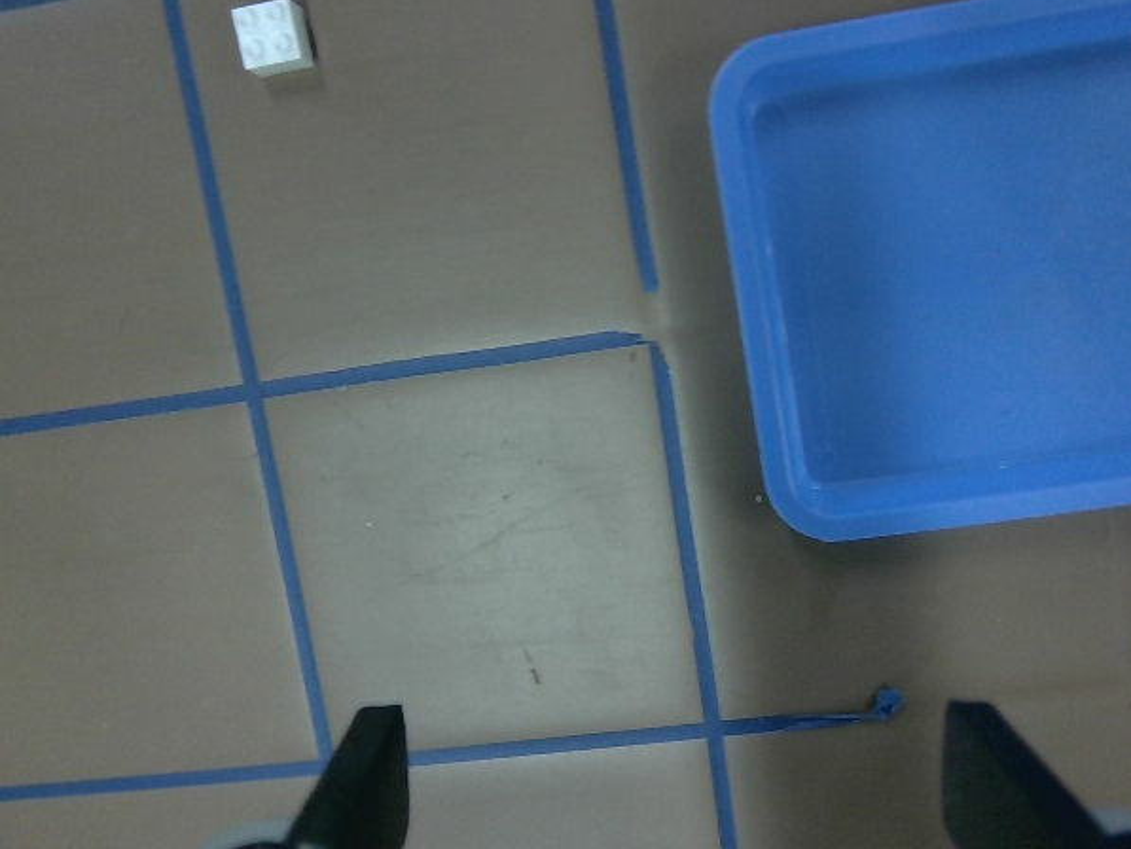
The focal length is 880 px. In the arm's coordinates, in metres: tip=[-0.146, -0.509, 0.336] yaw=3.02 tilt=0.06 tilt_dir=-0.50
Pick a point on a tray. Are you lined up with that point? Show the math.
Tray: at (967, 186)
Going straight down, the gripper lands at: (671, 441)
Offset right in the picture ≈ 0.161 m
Offset up in the picture ≈ 0.139 m
Picture right, in the arm's axes = (cos(yaw), sin(yaw)) = (cos(3.02), sin(3.02)) = (-0.993, 0.121)
Picture up, in the arm's axes = (-sin(yaw), cos(yaw)) = (-0.121, -0.993)
Move = offset right × picture right + offset up × picture up = 0.161 × (-0.993, 0.121) + 0.139 × (-0.121, -0.993) = (-0.177, -0.119) m
New position = tip + move = (-0.146, -0.509) + (-0.177, -0.119) = (-0.323, -0.628) m
Distance to move = √((-0.177)² + (-0.119)²) = 0.213 m
Lined up (within 0.02 m)? 0.213 ≥ 0.02, so no
